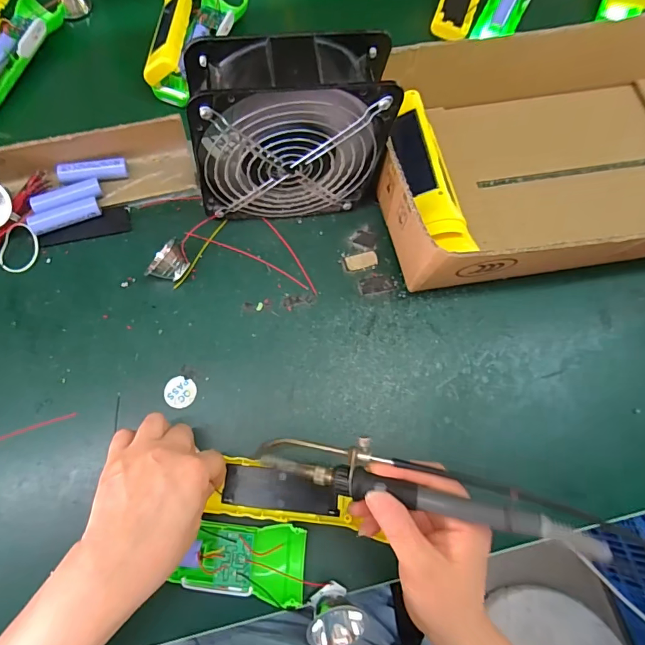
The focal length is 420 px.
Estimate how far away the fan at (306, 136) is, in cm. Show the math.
Opposite edges: (186, 107), (399, 106)
Real span across the line of sight ≈ 17.8 cm
Apparent span = √((399 - 186)² + (107 - 106)²) = 213 px
Depth = focal length × real span / apparent span = 420 × 17.8 / 213 = 35.1 cm
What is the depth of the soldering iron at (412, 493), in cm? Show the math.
Opposite edges: (278, 439), (611, 561)
Real span across the line of sight ≈ 22.7 cm
Apparent span = √((611 - 278)² + (561 - 439)²) = 355 px
Depth = focal length × real span / apparent span = 420 × 22.7 / 355 = 26.9 cm
